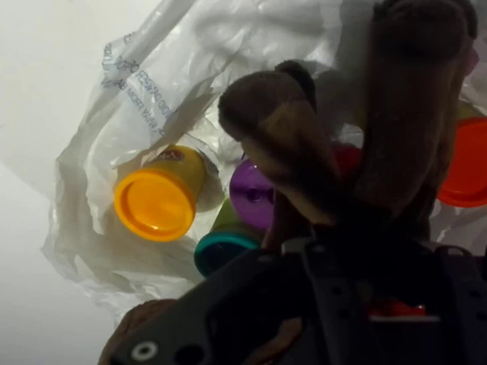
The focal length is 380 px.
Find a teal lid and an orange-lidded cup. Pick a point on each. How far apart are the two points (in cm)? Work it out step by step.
Teal lid: at (223, 244), depth ≈ 24.4 cm
Orange-lidded cup: at (156, 195), depth ≈ 23.4 cm
Difference across the image ≈ 5.1 cm
Depth difference = 24.4 - 23.4 = 1.0 cm
Straight-line distance = √(difference across the image² + depth difference²) = √(5.1² + 1.0²) = 5.2 cm
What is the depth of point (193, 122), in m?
0.254
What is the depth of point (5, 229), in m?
0.352
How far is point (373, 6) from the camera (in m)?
0.193
